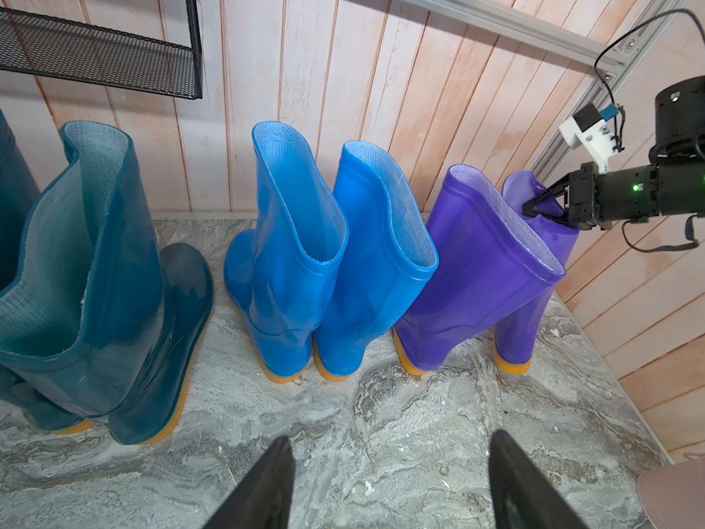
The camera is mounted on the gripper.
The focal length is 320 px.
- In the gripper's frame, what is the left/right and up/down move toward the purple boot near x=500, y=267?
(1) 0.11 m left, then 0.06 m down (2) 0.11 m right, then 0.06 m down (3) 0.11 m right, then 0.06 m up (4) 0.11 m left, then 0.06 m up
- (2)
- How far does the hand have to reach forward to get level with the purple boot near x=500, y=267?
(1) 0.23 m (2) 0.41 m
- (1)
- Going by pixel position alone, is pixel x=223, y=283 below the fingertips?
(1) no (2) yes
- (1)
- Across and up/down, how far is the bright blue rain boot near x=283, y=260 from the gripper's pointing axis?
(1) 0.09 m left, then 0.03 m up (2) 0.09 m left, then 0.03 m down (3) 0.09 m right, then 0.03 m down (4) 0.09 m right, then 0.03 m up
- (2)
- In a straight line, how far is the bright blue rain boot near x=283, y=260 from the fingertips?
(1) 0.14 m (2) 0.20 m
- (2)
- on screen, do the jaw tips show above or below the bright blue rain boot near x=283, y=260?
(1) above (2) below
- (2)
